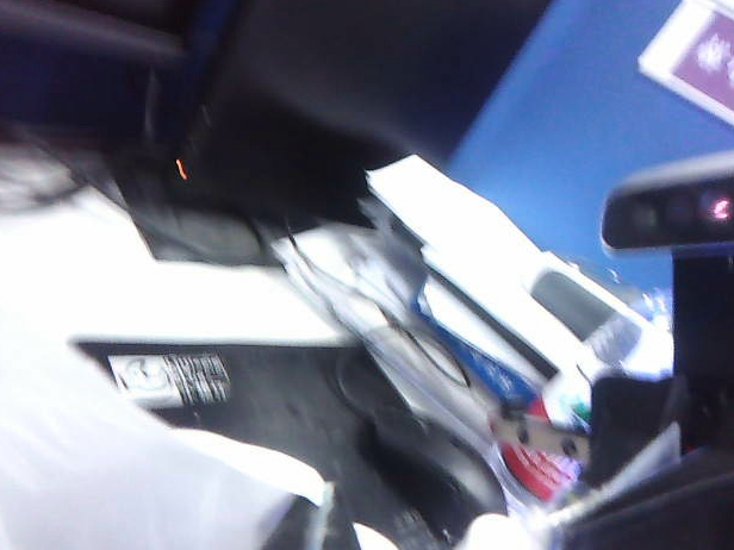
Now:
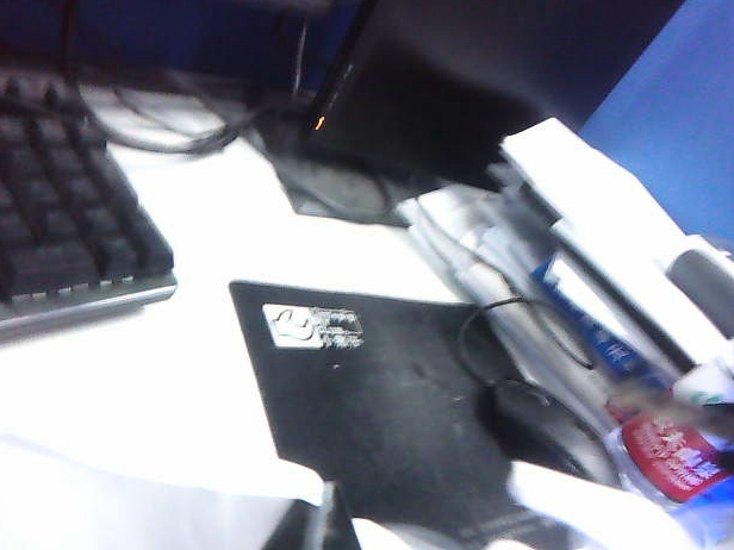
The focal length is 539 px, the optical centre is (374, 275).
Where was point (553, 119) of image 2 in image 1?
[415, 156]
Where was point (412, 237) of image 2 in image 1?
[288, 276]
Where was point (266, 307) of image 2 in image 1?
[112, 359]
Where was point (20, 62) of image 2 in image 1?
out of view
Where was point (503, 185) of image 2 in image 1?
[374, 220]
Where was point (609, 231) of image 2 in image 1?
[471, 255]
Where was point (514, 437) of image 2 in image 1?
[395, 465]
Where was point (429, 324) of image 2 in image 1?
[304, 363]
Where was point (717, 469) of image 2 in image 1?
[582, 468]
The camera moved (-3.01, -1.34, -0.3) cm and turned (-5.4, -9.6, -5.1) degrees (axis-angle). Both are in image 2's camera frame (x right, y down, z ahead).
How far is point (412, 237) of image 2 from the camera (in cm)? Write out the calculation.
In image 1: (288, 276)
Lens distortion: small
With the camera's turn undone = (288, 276) rotated by (5.4, 9.6, 5.1) degrees = (381, 222)
Shift in x = 381 − 412 = -31 px
Pixels from centre = 381 − 374 = 7 px
Depth = (focal length × move right − pixels from centre × move ahead) ÷ shift = (539 × (-3.01) − 7 × (-0.3)) ÷ (-31) = (-1622.39 − (-2.1)) ÷ (-31) = -1620.29 ÷ (-31) = 52.3 cm
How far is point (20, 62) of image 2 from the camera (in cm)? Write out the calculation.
In image 1: out of view, so can't triangulate
Depth by eye ≈ 37.7 cm
